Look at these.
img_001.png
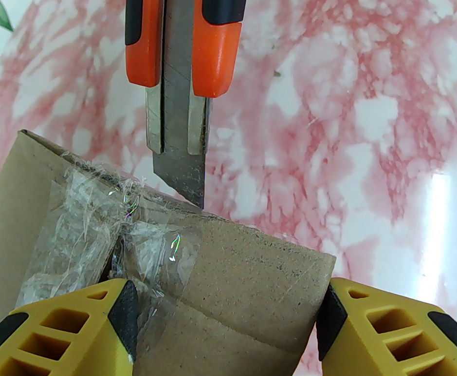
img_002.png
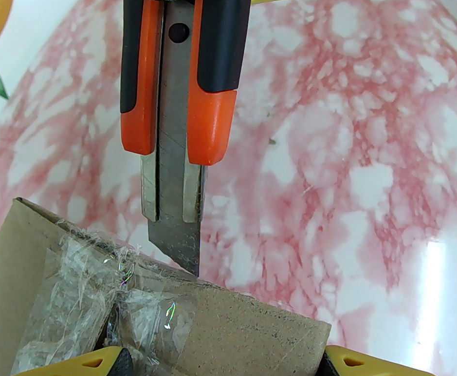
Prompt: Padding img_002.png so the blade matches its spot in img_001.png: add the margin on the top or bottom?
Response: Bottom

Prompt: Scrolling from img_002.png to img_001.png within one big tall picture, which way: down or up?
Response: Down

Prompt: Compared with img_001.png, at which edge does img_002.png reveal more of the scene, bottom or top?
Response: Top

